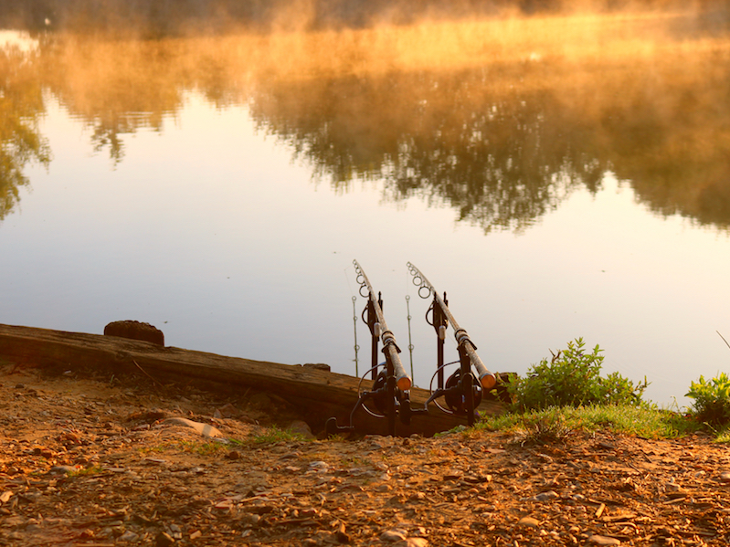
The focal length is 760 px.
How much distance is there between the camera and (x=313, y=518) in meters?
3.23

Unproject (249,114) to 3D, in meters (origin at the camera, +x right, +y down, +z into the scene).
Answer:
(-4.00, -5.52, 26.36)

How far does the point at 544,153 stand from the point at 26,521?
19612mm

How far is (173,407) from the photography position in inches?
222

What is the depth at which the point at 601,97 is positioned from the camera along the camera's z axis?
29965mm

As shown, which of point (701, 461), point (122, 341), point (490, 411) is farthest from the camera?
point (122, 341)

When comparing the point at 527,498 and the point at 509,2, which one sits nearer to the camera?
the point at 527,498

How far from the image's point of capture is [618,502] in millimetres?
3372

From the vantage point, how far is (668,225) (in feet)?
48.8

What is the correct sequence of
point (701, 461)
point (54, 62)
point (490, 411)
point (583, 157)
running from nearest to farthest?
point (701, 461), point (490, 411), point (583, 157), point (54, 62)

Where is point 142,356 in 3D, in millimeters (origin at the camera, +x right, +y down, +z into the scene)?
(-1787, 669, 6103)

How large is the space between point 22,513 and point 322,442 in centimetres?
168

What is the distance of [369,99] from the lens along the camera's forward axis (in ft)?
96.8

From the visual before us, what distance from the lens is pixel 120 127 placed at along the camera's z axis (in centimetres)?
2450

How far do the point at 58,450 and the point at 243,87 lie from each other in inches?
1168

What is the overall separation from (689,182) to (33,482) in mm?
17582

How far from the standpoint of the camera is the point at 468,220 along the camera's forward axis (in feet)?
49.7

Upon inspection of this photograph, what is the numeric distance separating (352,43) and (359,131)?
1736 centimetres

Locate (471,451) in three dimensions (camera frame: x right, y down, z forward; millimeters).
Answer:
(576, 960, 4102)

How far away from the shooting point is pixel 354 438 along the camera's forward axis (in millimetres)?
5445

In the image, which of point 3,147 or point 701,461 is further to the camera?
point 3,147

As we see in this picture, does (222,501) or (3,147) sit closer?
(222,501)

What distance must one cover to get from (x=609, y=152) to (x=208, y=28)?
2681cm
